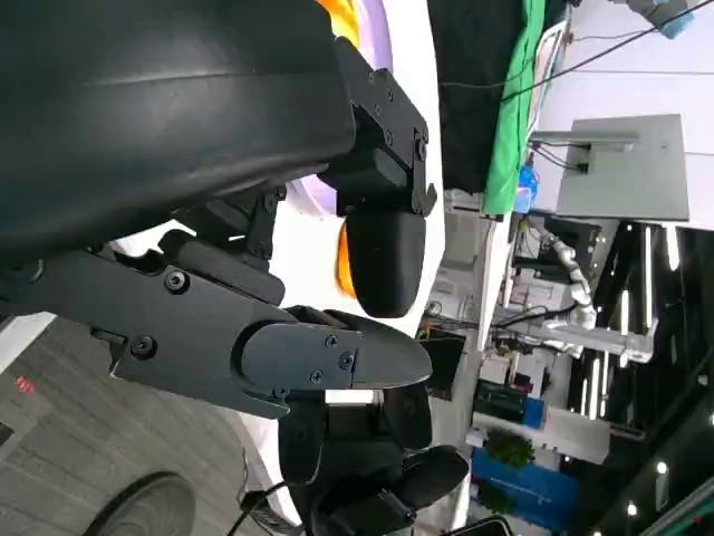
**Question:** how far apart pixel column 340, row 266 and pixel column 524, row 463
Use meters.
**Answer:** 4.9

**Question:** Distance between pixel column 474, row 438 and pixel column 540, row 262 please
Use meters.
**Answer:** 2.9

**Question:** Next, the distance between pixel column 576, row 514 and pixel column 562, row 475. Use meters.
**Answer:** 0.4

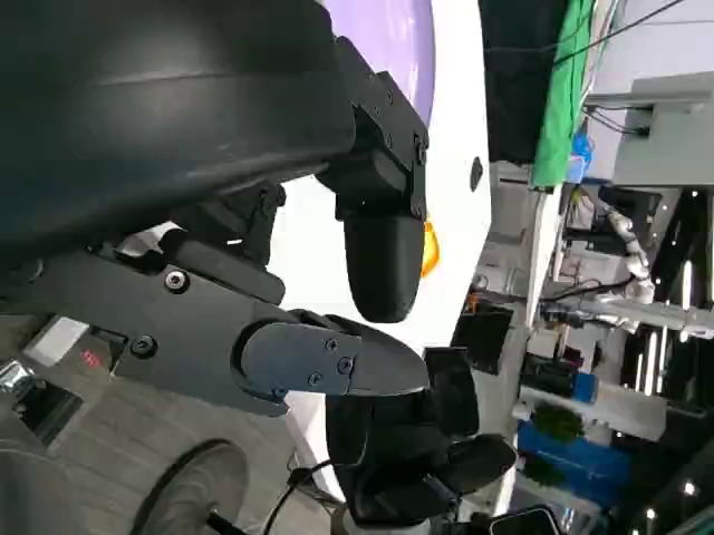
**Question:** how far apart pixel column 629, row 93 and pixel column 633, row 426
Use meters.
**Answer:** 3.9

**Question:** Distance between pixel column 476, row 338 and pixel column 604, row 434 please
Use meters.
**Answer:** 2.8

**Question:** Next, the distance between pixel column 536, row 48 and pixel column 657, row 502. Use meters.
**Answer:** 4.7

